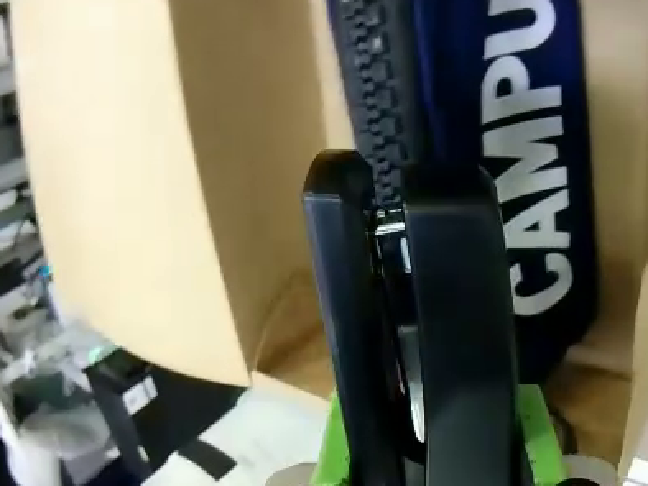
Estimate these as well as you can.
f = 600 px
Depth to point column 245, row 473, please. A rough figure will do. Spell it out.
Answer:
Forty-five centimetres
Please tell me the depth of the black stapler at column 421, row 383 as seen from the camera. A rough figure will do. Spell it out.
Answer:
Eleven centimetres
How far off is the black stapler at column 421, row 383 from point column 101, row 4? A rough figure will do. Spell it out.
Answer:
Twenty-three centimetres
